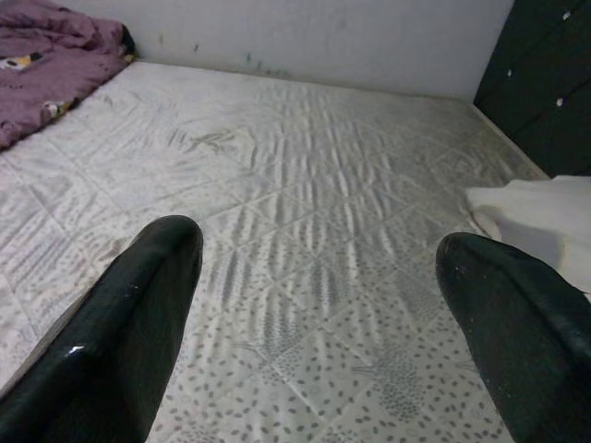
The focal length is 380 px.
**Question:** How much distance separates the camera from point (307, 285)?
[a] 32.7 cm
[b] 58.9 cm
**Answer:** b

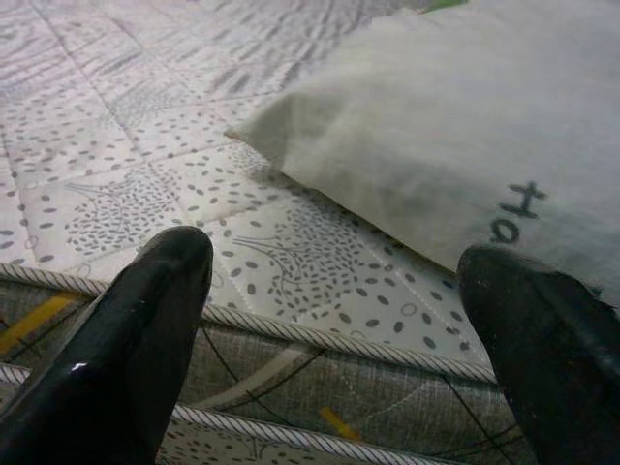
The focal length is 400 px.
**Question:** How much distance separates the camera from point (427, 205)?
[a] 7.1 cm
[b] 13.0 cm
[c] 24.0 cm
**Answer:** c

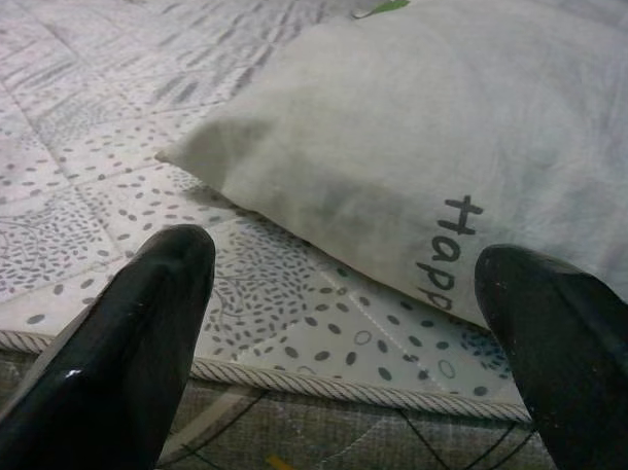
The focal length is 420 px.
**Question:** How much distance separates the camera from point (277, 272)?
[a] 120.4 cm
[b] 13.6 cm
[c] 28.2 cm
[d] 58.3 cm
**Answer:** c

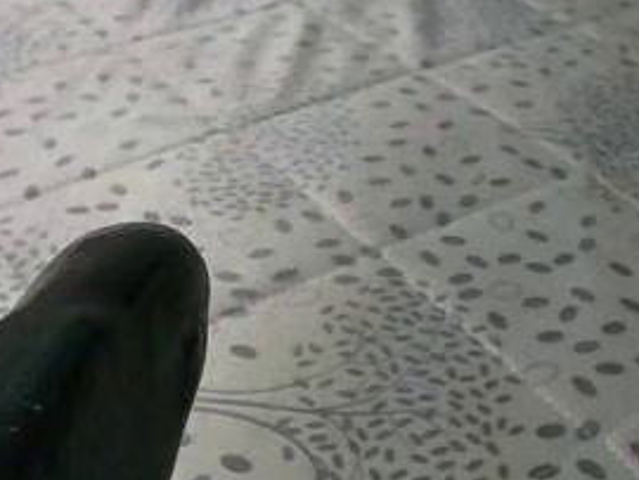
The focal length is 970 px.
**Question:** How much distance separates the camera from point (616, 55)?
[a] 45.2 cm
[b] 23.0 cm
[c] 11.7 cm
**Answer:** a

